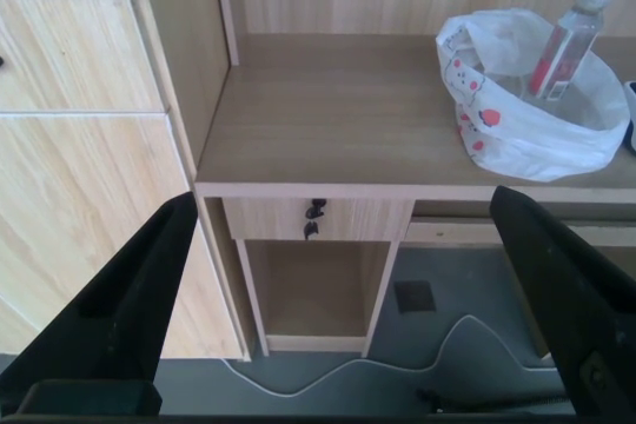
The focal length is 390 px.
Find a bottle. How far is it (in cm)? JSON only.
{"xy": [580, 25], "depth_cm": 53.6}
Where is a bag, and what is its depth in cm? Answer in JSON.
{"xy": [535, 146], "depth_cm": 51.6}
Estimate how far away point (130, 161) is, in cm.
50.8
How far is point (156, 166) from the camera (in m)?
0.51
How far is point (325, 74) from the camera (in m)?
0.72
